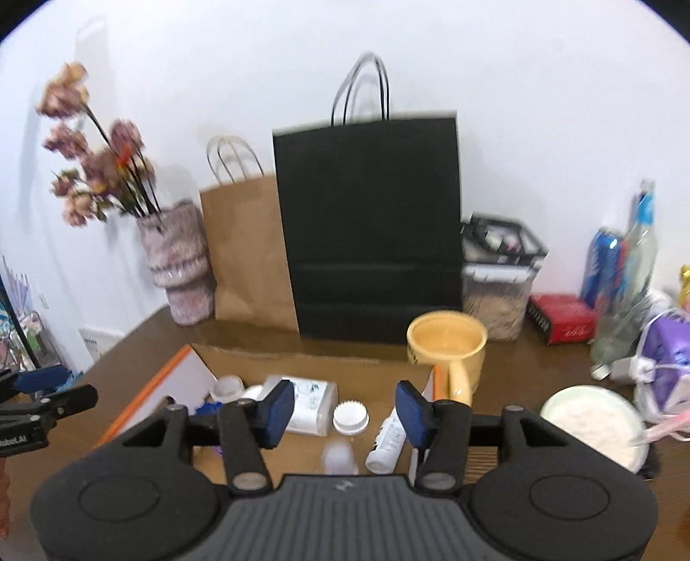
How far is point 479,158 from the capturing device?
1.405 ft

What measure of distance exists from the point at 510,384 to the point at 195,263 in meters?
0.584

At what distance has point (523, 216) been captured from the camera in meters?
0.451

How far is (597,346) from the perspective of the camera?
378 millimetres

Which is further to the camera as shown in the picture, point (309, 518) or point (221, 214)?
point (221, 214)

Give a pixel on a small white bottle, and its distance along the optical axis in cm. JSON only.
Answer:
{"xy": [386, 442], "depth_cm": 29.7}

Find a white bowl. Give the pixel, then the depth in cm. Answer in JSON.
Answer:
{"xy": [593, 425], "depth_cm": 22.7}

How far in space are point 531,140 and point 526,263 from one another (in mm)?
204

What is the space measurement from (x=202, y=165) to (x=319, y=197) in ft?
1.041

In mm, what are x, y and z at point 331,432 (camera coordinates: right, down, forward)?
(-16, 139, 350)

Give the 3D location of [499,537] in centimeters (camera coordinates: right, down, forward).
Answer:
(2.5, 3.7, 3.8)

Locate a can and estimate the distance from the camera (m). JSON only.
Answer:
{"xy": [604, 267], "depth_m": 0.394}

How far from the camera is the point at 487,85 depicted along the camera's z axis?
1.189 feet

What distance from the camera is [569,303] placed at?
17.94 inches

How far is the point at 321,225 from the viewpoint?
44.1cm

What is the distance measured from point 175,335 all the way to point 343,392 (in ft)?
1.356

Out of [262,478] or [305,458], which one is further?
[305,458]

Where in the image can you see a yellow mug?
[449,350]

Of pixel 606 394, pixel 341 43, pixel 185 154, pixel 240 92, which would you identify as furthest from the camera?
pixel 185 154

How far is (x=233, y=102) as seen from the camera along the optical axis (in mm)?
473

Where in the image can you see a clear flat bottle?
[308, 404]

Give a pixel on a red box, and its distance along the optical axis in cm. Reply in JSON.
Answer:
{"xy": [561, 322], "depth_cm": 41.1}

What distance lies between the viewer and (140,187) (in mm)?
480
